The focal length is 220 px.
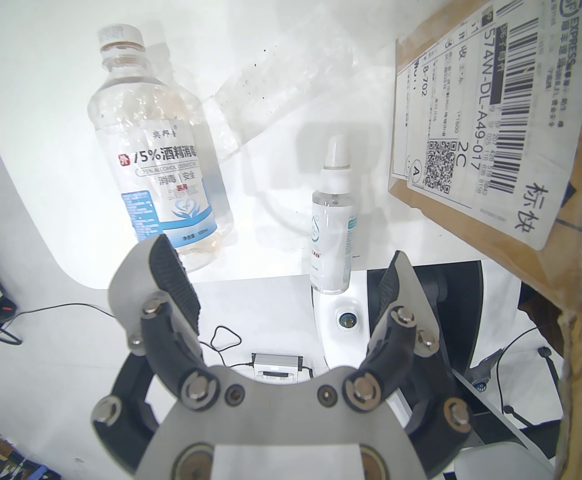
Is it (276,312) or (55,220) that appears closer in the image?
(55,220)

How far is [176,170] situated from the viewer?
155 millimetres

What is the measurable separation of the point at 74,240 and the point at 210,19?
10.70 inches

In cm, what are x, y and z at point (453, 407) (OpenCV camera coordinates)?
(5.1, 4.9, 5.9)

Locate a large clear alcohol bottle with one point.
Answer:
(158, 149)

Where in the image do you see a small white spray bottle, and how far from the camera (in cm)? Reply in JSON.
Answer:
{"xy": [332, 227], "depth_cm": 18.0}

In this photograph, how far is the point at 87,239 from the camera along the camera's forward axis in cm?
24.4

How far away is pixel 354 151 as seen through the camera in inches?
7.36

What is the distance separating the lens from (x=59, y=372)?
1430mm

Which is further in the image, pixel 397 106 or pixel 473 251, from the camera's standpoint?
pixel 473 251

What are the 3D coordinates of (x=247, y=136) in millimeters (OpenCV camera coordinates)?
(-31, -92, 188)

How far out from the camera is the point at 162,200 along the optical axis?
0.508 feet

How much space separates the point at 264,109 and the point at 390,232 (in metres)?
0.165

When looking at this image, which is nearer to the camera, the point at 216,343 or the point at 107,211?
the point at 107,211

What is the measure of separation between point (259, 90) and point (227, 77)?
1.09 inches

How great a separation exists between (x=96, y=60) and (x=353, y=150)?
0.233 m

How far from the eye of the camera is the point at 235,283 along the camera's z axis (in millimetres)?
1011

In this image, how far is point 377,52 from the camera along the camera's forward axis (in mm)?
154

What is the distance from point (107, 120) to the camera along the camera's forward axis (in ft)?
0.434
